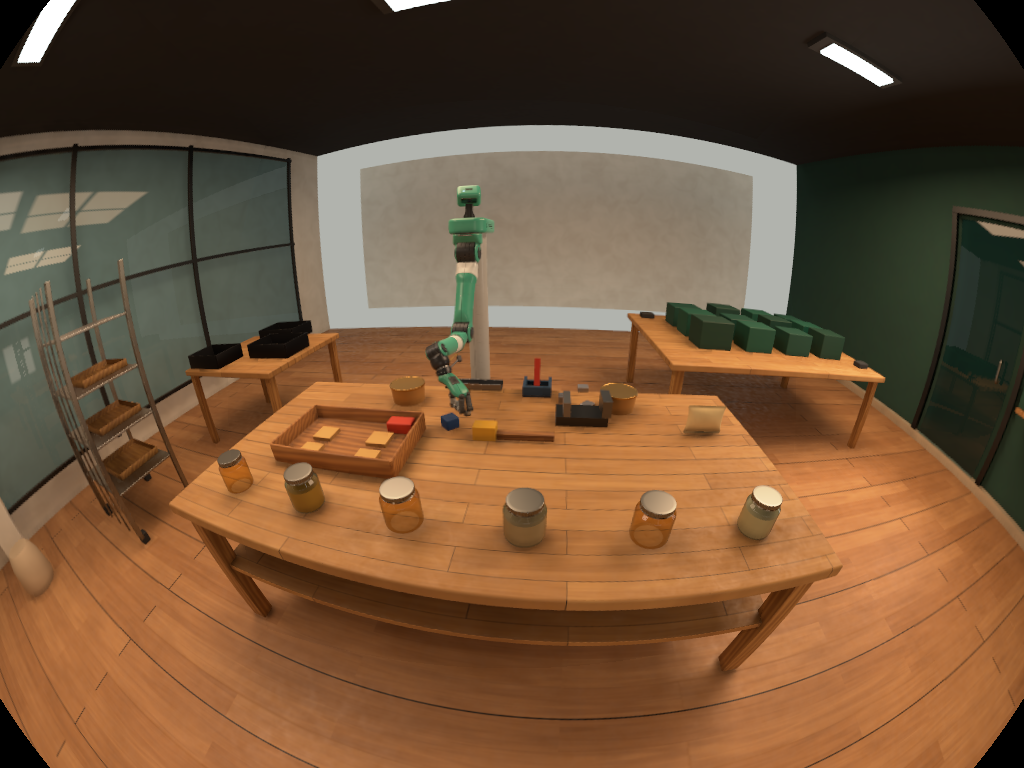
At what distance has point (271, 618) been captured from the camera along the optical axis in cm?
120.1

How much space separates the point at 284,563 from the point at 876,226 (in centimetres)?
654.4

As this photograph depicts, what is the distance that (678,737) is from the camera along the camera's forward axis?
0.764m

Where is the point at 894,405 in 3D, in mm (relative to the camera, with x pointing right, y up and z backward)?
(4713, -265, -2659)

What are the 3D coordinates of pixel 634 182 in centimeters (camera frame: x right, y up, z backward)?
(250.9, 412.7, -633.8)

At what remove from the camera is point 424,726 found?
2.866 ft

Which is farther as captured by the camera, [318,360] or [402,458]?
[318,360]

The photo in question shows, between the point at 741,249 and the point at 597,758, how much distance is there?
8.643m

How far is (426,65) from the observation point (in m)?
2.475

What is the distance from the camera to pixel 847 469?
6.713 feet

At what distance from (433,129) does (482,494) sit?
5710 millimetres

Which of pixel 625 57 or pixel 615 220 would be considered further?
pixel 615 220

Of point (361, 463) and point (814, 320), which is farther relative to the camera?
point (814, 320)

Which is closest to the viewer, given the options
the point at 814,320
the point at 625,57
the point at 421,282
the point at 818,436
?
the point at 625,57

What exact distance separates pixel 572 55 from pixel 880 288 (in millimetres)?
4614

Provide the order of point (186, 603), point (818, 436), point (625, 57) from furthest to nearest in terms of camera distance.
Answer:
point (818, 436) → point (625, 57) → point (186, 603)

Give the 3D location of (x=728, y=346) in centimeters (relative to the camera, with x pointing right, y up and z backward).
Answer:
(166.9, 28.9, -244.1)

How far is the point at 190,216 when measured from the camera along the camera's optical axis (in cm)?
268.0

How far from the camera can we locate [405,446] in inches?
48.94

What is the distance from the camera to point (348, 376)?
158.78 inches

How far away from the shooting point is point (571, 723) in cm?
89.5

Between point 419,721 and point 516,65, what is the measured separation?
15.488 ft

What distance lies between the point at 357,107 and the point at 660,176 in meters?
5.844
